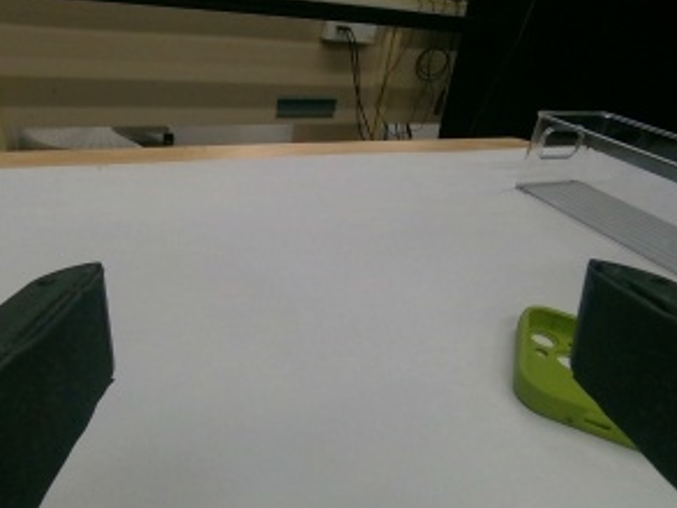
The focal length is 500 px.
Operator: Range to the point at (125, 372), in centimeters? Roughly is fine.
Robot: 21 centimeters
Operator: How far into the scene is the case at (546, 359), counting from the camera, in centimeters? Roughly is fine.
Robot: 27 centimeters
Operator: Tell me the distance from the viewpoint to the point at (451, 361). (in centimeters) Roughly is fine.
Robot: 26 centimeters
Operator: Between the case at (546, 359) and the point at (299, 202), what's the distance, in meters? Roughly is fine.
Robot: 0.21 meters
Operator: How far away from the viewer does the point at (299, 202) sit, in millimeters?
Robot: 398 millimeters
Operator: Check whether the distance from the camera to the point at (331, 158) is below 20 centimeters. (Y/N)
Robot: N
